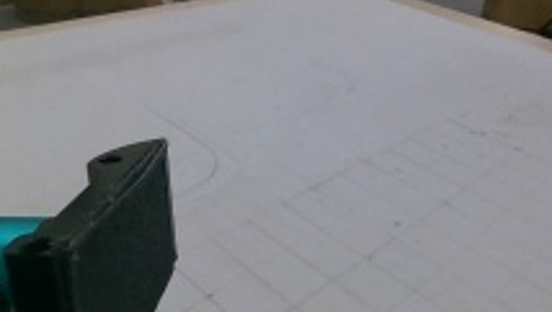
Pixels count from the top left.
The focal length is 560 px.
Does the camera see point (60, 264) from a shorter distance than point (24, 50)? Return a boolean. True
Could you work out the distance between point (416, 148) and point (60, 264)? Approx. 25.7 cm
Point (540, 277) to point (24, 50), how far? Approx. 34.3 cm
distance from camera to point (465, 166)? Approx. 28.9 cm
